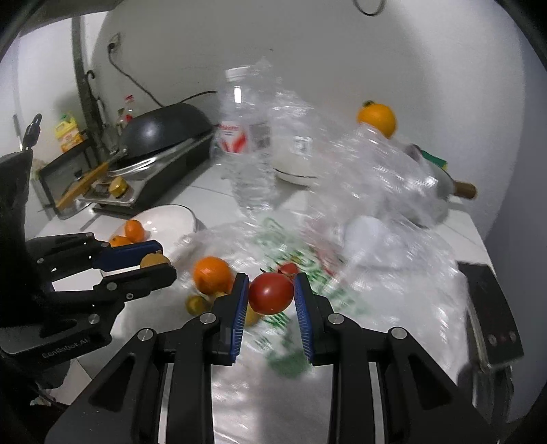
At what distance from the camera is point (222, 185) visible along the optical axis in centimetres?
44.0

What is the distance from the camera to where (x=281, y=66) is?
466 mm

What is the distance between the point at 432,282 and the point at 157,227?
420mm

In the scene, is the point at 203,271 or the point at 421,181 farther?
the point at 203,271

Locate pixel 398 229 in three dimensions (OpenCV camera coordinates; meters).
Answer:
(0.129, 0.007, 0.184)

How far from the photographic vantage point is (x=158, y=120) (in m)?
0.435

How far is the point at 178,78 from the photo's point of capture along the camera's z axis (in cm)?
56.8

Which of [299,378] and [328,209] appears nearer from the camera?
[299,378]

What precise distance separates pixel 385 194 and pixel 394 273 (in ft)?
0.271

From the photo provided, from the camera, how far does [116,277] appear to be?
0.103m

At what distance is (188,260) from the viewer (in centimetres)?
23.2

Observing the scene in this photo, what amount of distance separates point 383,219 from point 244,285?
0.163 metres

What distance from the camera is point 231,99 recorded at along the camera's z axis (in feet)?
0.792

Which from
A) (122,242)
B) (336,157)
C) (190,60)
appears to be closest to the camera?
(336,157)

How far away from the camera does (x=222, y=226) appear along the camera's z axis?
0.256 m

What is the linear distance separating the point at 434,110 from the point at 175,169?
686 millimetres

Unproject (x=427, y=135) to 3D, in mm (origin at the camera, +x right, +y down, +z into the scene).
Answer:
(438, -242, 425)
